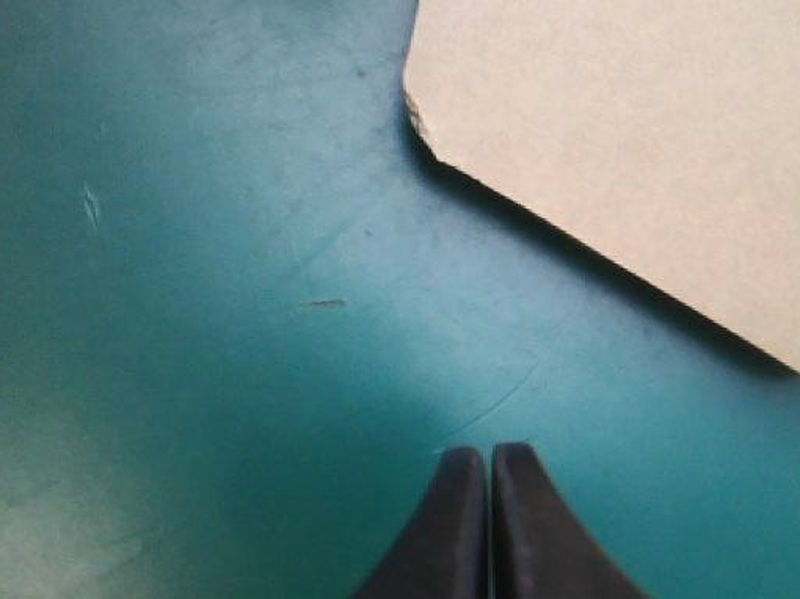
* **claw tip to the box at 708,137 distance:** 0.108 m
